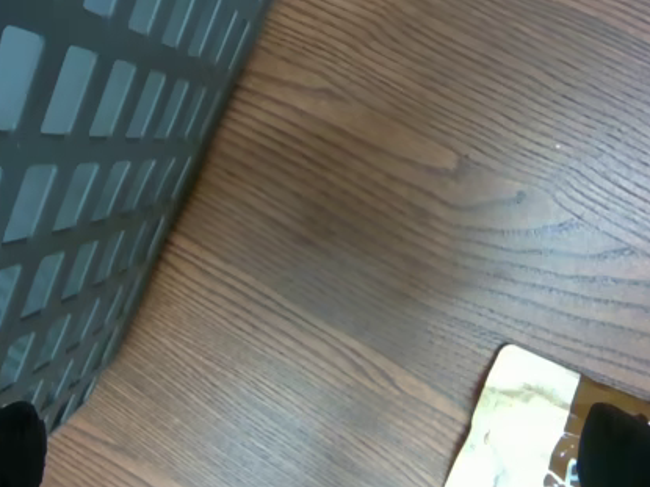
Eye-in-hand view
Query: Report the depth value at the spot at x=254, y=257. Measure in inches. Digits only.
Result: 12.4
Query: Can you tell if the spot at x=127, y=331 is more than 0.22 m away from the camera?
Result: yes
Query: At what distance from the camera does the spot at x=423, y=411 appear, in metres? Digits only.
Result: 0.306
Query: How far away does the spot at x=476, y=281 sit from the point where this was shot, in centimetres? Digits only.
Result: 29.0
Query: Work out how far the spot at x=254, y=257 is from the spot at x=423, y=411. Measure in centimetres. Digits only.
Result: 13.8
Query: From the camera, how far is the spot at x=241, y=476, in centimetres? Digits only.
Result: 33.9
